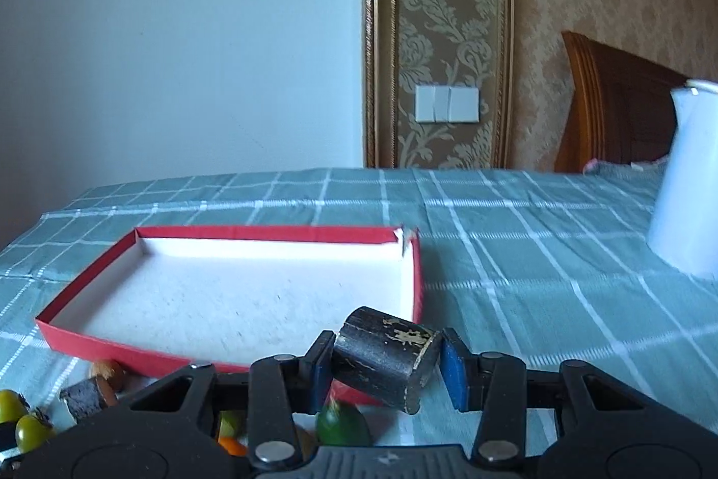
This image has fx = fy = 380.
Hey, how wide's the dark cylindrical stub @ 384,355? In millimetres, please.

It measures about 34 mm.

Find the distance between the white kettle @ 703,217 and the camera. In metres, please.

I'd estimate 0.331 m.

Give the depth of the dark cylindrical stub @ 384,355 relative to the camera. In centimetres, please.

Approximately 12.0 cm.

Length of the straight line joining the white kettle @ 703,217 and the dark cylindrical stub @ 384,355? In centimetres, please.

It comes to 43.3 cm.

